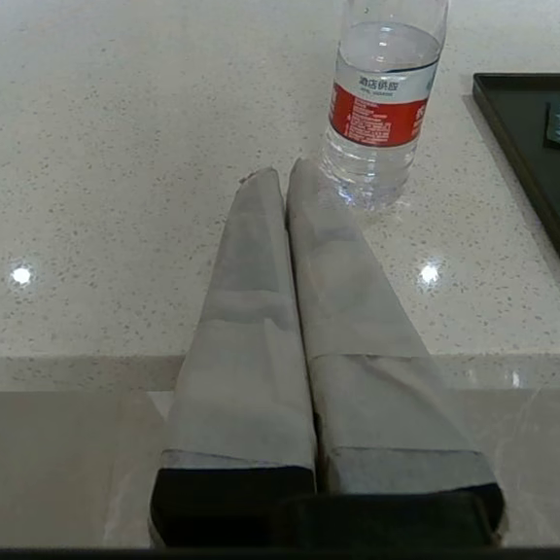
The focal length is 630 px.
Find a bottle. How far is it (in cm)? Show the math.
Pixel: (395, 17)
Opposite edges: (341, 35), (441, 51)
Size in pixels = √((441 - 341)² + (51 - 35)²) = 101 px
Physical size ≈ 6.1 cm
Depth = focal length × physical size / size in pixels = 630 × 6.1 / 101 = 38.0 cm
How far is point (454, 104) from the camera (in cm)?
55.9
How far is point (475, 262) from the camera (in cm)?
42.3
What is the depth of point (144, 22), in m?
0.669
